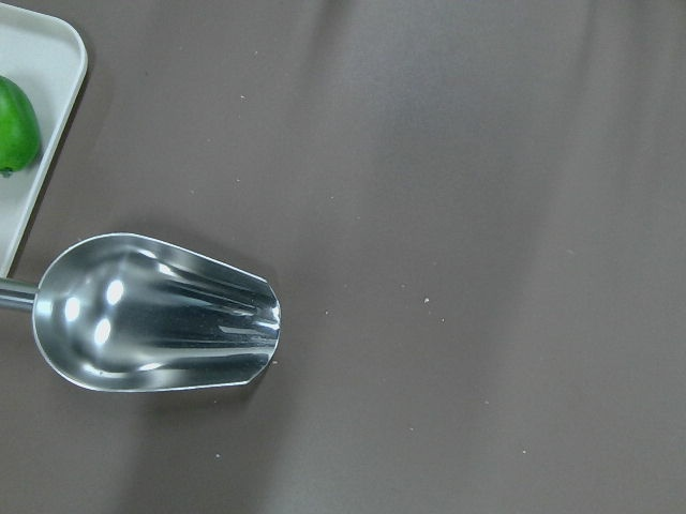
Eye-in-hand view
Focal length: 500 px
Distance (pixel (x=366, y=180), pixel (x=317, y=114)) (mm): 62
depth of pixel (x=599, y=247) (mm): 358
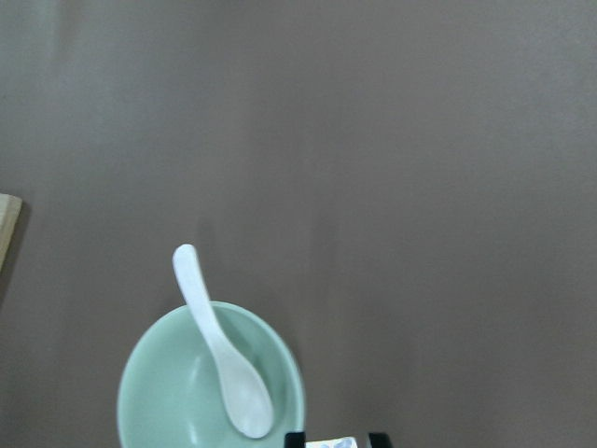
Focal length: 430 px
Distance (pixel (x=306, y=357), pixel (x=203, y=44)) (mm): 319
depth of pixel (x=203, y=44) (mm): 435
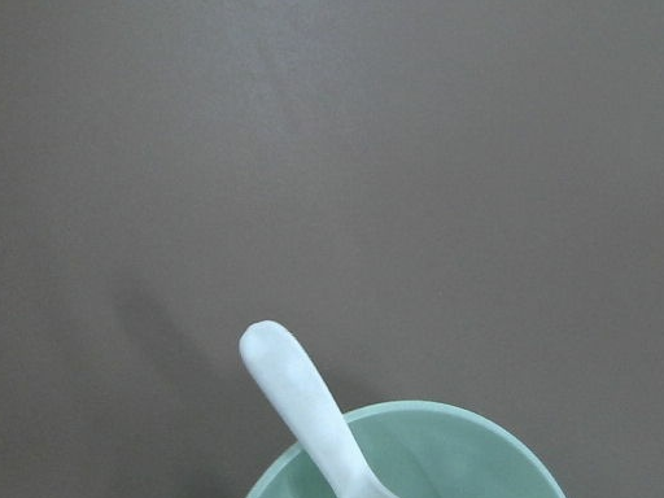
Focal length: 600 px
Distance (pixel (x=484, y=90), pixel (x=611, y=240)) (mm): 104
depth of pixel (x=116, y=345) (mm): 239
